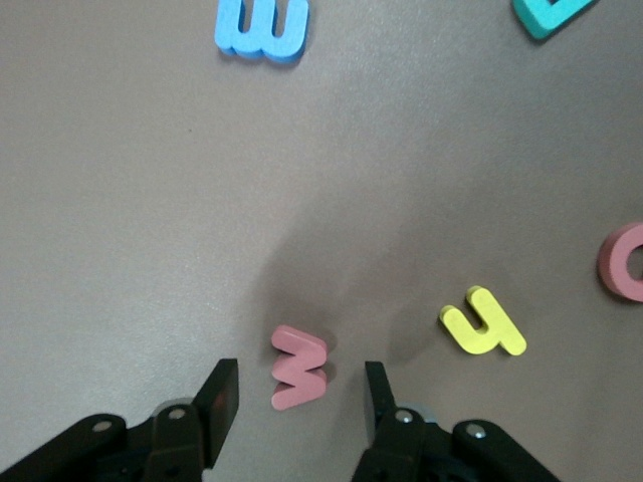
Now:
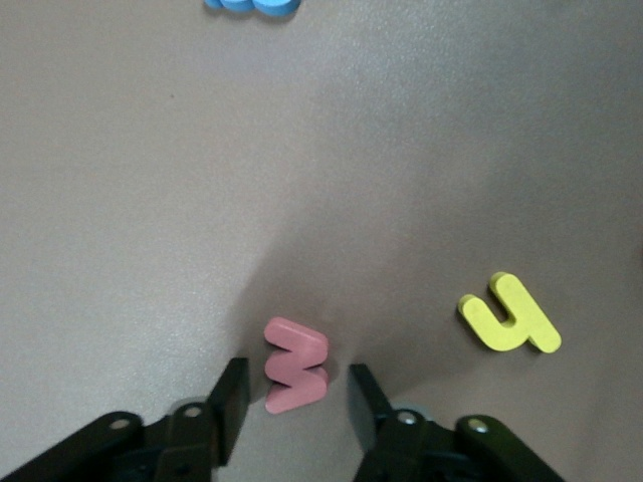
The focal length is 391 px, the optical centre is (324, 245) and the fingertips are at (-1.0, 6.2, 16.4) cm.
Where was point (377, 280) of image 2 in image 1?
[370, 293]
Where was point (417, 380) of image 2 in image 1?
[404, 379]
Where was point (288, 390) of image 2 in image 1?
[292, 389]
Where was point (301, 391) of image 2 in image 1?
[304, 390]
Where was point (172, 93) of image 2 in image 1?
[189, 128]
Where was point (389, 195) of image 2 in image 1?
[380, 219]
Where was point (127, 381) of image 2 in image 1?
[131, 381]
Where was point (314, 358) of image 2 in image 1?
[315, 361]
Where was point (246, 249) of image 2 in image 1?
[255, 265]
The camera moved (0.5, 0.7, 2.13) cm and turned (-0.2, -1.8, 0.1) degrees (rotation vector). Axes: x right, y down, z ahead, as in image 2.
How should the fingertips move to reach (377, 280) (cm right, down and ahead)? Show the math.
In image 1: (370, 293)
Lens distortion: small
With the camera's turn undone = (370, 293) rotated by (0.2, 1.8, -0.1) degrees = (383, 292)
Parallax in y = 292 - 280 = 12 px
Pixels from centre = 292 - 245 = 47 px
Depth = (focal length * move down - pixels from centre * move ahead) / parallax = (391 * 0.7 - 47 * 2.13) / 12 = (273.7 - 100.11) / 12 = 173.59 / 12 = 14.5 cm
Right of the camera = (x - centre x) * depth / focal length = (377 - 324) * 14.5 / 391 = 2.0 cm
Down from the camera = (y - centre y) * depth / focal length = (280 - 245) * 14.5 / 391 = 1.3 cm
Offset = (right, down, depth) - fingertips = (2.0, 1.3, 14.5) - (-1.0, 6.2, 16.4) = (3.0, -4.9, -1.9) cm
Between the fingers? no
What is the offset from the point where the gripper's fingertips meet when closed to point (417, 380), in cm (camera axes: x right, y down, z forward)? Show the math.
In image 1: (404, 379)
Lens distortion: small
With the camera's turn undone = (404, 379) rotated by (0.2, 1.8, -0.1) degrees = (417, 378)
Parallax in y = 378 - 380 = -2 px, too small to triangulate
Depth by eye: about 15.1 cm
Right of the camera = (x - centre x) * depth / focal length = (417 - 324) * 15.1 / 391 = 3.6 cm
Down from the camera = (y - centre y) * depth / focal length = (380 - 245) * 15.1 / 391 = 5.2 cm
Offset = (right, down, depth) - fingertips = (3.6, 5.2, 15.1) - (-1.0, 6.2, 16.4) = (4.6, -1.0, -1.3) cm
Between the fingers? maybe
